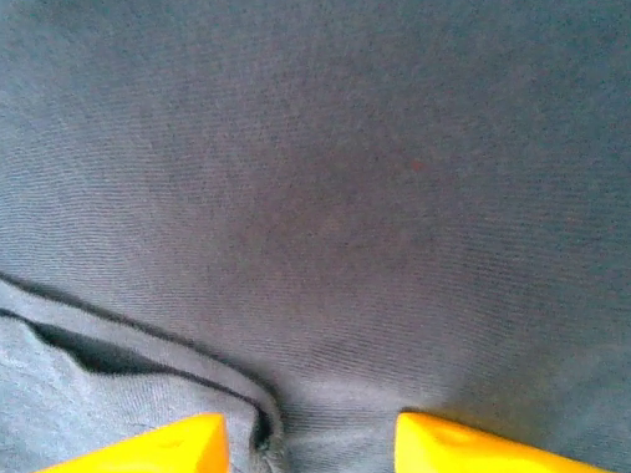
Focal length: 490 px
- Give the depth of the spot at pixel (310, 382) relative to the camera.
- 9.4 cm
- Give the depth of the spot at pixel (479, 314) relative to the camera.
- 7.4 cm
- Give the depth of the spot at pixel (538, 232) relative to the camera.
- 6.4 cm
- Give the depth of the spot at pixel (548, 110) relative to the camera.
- 5.7 cm
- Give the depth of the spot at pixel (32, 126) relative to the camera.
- 8.3 cm
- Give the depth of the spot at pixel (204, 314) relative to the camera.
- 9.4 cm
